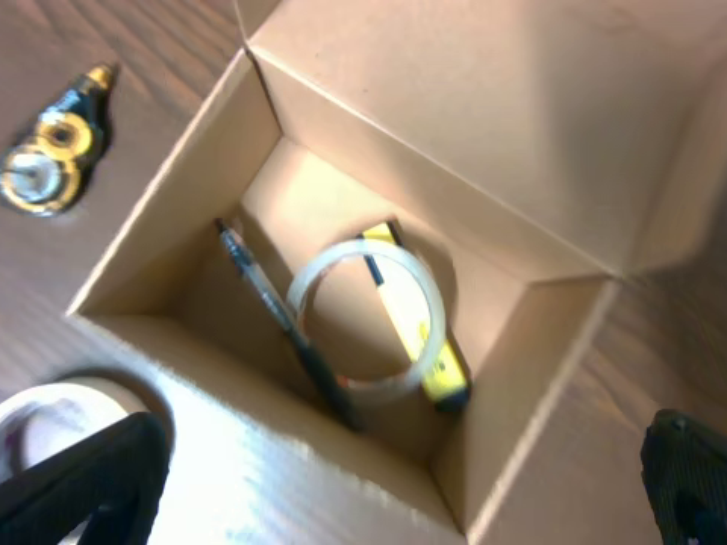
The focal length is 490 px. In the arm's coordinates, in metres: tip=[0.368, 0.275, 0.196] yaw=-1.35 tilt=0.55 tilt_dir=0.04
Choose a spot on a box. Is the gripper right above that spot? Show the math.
Box: at (520, 123)
Going straight down, the gripper lands at: (363, 363)
Offset right in the image ≈ 0.066 m
Offset up in the image ≈ 0.114 m
Image right, in the arm's axes = (cos(yaw), sin(yaw)) = (cos(-1.35), sin(-1.35)) = (0.219, -0.976)
Image up, in the arm's axes = (-sin(yaw), cos(yaw)) = (0.976, 0.219)
Move = offset right × image right + offset up × image up = 0.066 × (0.219, -0.976) + 0.114 × (0.976, 0.219) = (0.126, -0.039) m
Goal = tip + move = (0.368, 0.275) + (0.126, -0.039) = (0.494, 0.236) m
Distance to move = √(0.126² + (-0.039)²) = 0.132 m
Lined up (within 0.02 m)? 0.132 ≥ 0.02, so no
